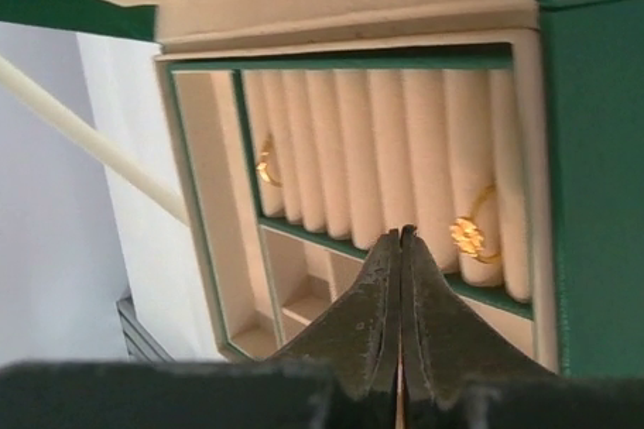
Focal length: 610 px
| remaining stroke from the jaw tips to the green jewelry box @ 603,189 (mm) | 16 |
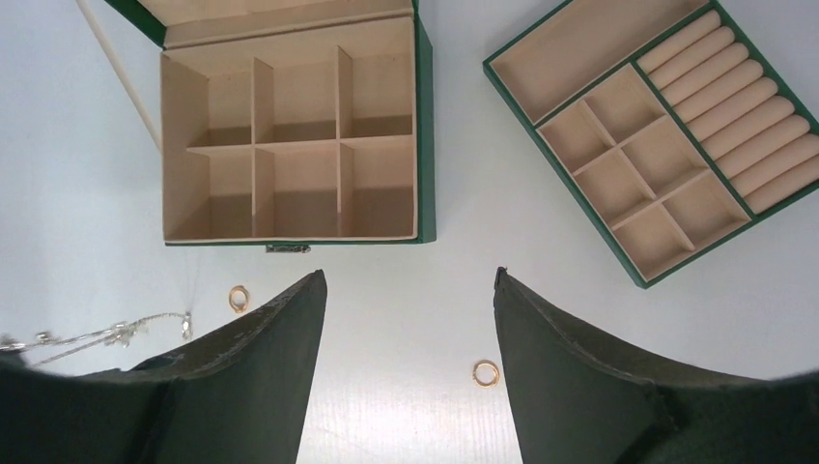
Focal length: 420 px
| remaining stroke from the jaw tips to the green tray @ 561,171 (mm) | 156 |
